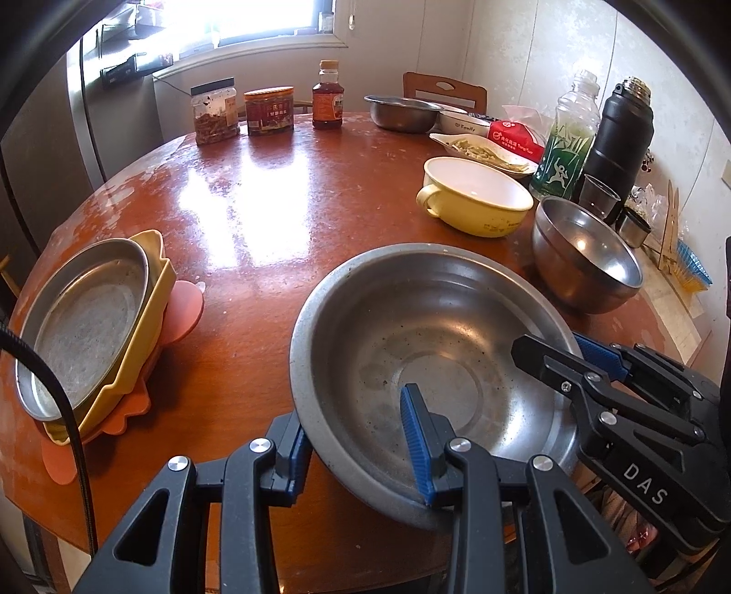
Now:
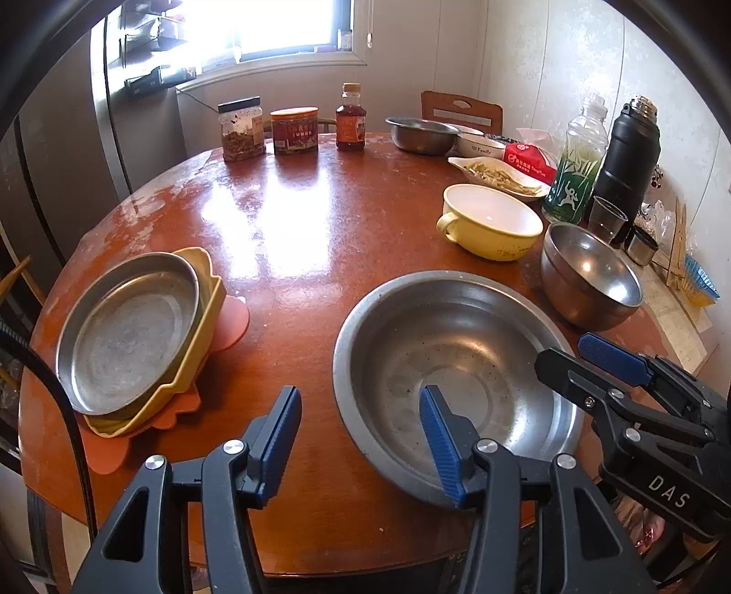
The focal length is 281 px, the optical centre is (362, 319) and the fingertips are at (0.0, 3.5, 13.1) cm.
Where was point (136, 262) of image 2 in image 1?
[93, 251]
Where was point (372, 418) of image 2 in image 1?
[339, 416]
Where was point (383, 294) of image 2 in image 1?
[353, 267]
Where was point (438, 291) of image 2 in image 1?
[418, 266]
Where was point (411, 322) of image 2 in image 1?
[387, 301]
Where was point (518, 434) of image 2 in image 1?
[514, 431]
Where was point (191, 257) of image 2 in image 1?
[145, 241]
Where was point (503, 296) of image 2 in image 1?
[492, 272]
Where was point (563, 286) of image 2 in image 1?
[558, 263]
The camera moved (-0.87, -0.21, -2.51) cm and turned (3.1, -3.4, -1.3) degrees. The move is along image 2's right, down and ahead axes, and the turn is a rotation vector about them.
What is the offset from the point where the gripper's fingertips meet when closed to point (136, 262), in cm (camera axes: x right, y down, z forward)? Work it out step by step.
In image 1: (93, 251)
Lens distortion: too large to triangulate
Depth ≈ 17.4 cm
Right of the camera ≈ -18.8 cm
Down from the camera ≈ -4.7 cm
Offset = (right, down, depth) − fingertips = (-18.8, -4.7, 17.4) − (0.0, 3.5, 13.1) = (-18.8, -8.2, 4.3) cm
Between the fingers? no
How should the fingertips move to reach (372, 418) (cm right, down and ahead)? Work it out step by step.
In image 1: (339, 416)
Lens distortion: small
Without the rotation = (339, 416) rotated by (-3.1, 3.4, 1.3) degrees = (353, 433)
Disparity in x = 353 − 372 = -19 px
Pixels from centre = 353 − 362 = -9 px
Depth = (focal length × move right − pixels from centre × move ahead) ÷ disparity = (281 × (-0.87) − (-9) × (-2.51)) ÷ (-19) = (-244.47 − 22.59) ÷ (-19) = -267.06 ÷ (-19) = 14.1 cm
Right of the camera ≈ 0.5 cm
Down from the camera ≈ 5.2 cm
Offset = (right, down, depth) − fingertips = (0.5, 5.2, 14.1) − (0.0, 3.5, 13.1) = (0.5, 1.7, 1.0) cm
Between the fingers? no
